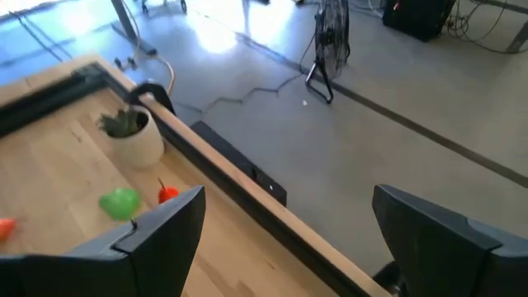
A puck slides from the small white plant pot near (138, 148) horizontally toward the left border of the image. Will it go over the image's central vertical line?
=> no
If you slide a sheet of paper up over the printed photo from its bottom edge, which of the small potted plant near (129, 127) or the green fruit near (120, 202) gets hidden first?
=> the green fruit
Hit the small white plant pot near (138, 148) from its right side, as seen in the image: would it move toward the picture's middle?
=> no
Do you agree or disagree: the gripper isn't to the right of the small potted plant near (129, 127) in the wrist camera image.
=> disagree
